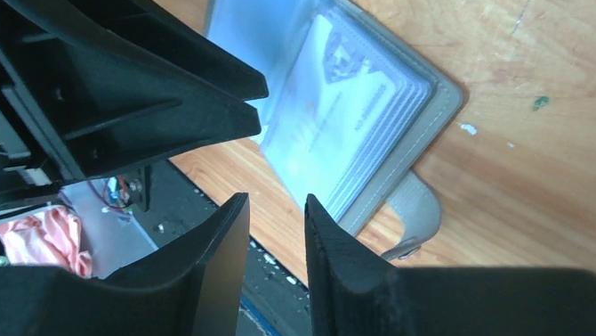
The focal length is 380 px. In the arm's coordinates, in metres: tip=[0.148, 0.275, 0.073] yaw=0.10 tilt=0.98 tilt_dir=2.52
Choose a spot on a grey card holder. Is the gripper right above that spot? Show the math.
Grey card holder: at (362, 102)
Spot straight below the gripper: (347, 176)
Error right in the picture ~ 0.007 m
Error up in the picture ~ 0.034 m
Picture right, in the arm's axes = (cos(yaw), sin(yaw)) = (cos(0.10), sin(0.10)) = (0.995, 0.100)
Picture up, in the arm's axes = (-sin(yaw), cos(yaw)) = (-0.100, 0.995)
Move = error right * picture right + error up * picture up = 0.007 * (0.995, 0.100) + 0.034 * (-0.100, 0.995) = (0.004, 0.035) m
Target = tip + move = (0.148, 0.275) + (0.004, 0.035) = (0.152, 0.310) m
Distance to move = sqrt(0.004**2 + 0.035**2) = 0.035 m
Lined up (within 0.02 m)? 0.035 >= 0.02, so no
